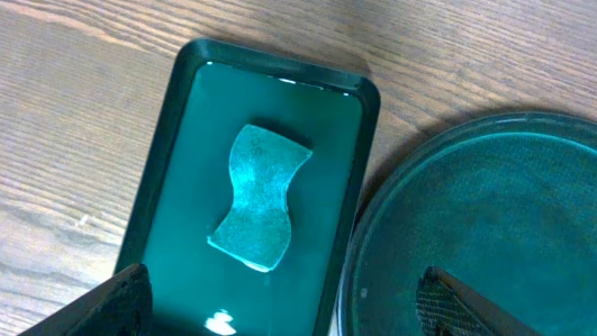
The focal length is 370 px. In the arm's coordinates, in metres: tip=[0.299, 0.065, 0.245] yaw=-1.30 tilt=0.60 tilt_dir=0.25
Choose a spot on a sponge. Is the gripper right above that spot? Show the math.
Sponge: at (258, 198)
Going straight down, the gripper lands at: (280, 232)
Error right in the picture ≈ -0.020 m
Error up in the picture ≈ 0.029 m
Picture right, in the arm's axes = (cos(yaw), sin(yaw)) = (cos(-1.30), sin(-1.30)) = (0.267, -0.964)
Picture up, in the arm's axes = (-sin(yaw), cos(yaw)) = (0.964, 0.267)
Move = error right × picture right + error up × picture up = -0.020 × (0.267, -0.964) + 0.029 × (0.964, 0.267) = (0.023, 0.027) m
Goal = tip + move = (0.299, 0.065) + (0.023, 0.027) = (0.322, 0.092) m
Distance to move = √(0.023² + 0.027²) = 0.035 m
Lined up (within 0.02 m)? 0.035 ≥ 0.02, so no
